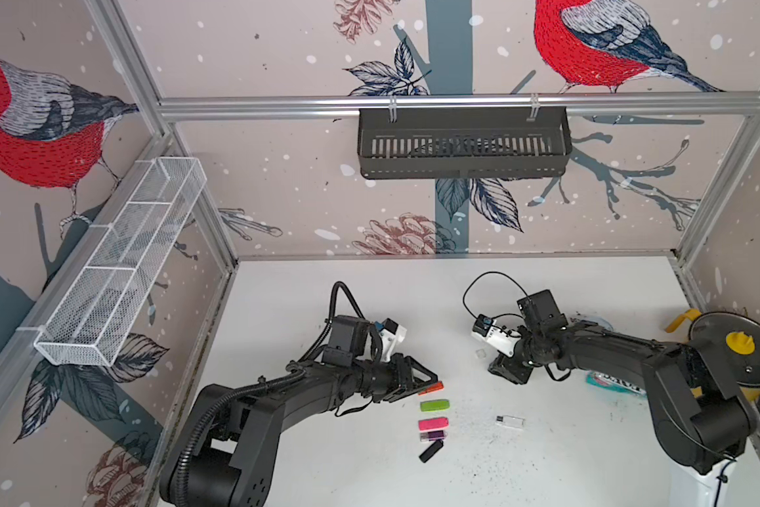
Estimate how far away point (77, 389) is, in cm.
76.1
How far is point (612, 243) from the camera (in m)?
1.25
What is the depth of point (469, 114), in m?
0.94
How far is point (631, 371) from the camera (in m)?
0.61
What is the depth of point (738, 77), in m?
0.93
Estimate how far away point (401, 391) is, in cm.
83.2
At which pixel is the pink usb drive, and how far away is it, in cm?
(424, 424), 93.3 cm
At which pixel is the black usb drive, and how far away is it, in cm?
(429, 452), 89.9 cm
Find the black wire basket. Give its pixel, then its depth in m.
(394, 142), 0.960 m
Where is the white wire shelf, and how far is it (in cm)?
(88, 332), 70.3 cm
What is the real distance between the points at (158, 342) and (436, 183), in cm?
69.0
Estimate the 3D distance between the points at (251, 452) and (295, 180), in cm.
76.2
